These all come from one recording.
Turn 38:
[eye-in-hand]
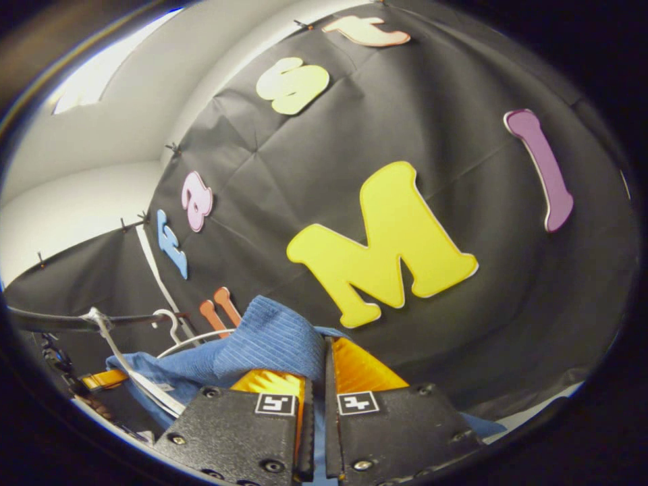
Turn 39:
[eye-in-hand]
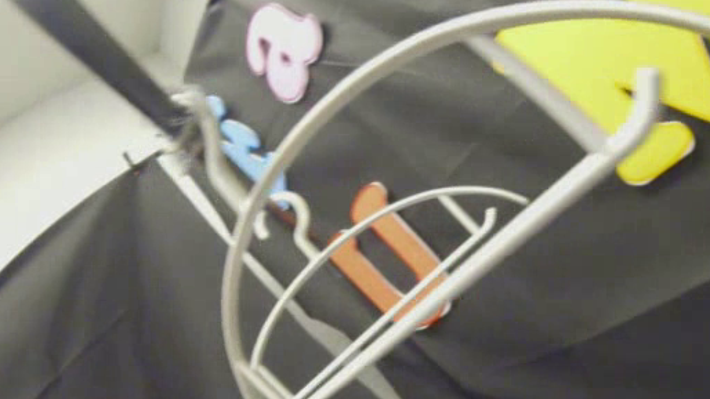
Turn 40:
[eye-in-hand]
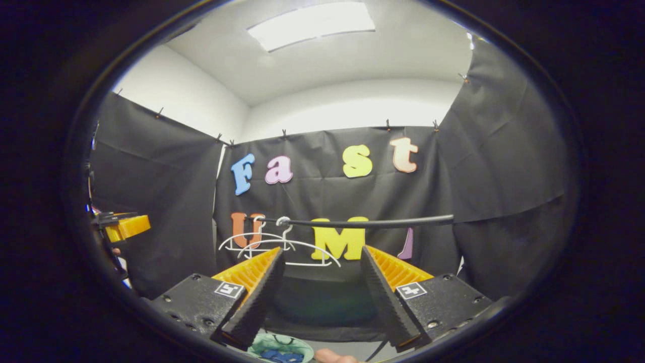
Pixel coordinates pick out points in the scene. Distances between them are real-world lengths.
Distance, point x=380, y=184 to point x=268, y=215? Around 77.5 centimeters, point to point.
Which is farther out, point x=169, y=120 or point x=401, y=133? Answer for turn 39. Point x=401, y=133, I'd say.
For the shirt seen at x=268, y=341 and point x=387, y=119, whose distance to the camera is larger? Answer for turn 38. It would be point x=387, y=119.
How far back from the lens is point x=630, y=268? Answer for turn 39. It's 52.3 centimeters away.
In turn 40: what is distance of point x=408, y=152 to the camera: I'd estimate 101.7 centimeters.
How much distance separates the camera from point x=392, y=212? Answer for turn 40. The camera is 90.7 centimeters from point x=392, y=212.
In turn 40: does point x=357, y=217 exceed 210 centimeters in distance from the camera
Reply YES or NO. NO.
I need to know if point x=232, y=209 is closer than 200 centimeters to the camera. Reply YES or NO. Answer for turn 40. YES.
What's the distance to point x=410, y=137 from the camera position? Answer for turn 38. Approximately 35.6 centimeters.
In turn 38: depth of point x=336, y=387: 7.5 centimeters.
